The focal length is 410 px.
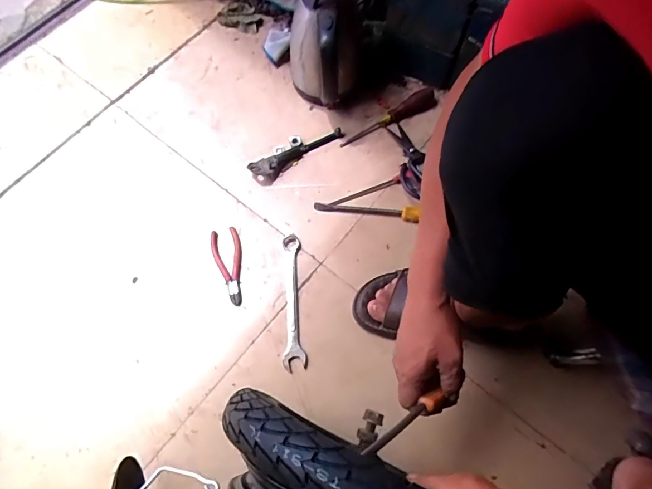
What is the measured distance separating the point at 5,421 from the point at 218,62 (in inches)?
32.38

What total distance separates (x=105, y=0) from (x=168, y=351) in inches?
35.85

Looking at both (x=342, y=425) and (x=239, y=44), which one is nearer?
(x=342, y=425)

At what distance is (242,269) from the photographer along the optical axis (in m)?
0.76

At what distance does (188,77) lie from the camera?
3.098 feet

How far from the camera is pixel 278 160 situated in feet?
2.70

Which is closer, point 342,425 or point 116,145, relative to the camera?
point 342,425

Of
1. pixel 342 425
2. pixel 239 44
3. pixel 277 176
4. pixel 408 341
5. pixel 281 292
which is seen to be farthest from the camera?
pixel 239 44

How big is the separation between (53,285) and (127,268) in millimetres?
141

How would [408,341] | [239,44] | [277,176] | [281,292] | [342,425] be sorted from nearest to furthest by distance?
[408,341] < [342,425] < [281,292] < [277,176] < [239,44]

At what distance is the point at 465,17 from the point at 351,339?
63.9cm

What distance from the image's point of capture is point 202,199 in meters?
0.80

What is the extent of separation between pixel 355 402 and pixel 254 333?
0.21m

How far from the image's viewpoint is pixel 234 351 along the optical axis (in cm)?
70.7

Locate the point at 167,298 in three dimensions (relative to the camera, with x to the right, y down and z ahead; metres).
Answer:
(-0.286, 0.098, 0.749)

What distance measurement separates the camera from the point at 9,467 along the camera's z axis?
0.66 metres

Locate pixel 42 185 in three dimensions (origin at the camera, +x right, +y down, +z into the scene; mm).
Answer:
(-566, -118, 826)

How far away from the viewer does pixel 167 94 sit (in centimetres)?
91.4

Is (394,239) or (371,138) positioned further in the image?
(371,138)

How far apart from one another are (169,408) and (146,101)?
63.2 cm

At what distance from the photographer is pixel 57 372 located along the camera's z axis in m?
0.71

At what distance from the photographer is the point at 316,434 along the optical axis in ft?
1.16

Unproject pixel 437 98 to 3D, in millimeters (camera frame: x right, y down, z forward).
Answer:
(241, -317, 899)
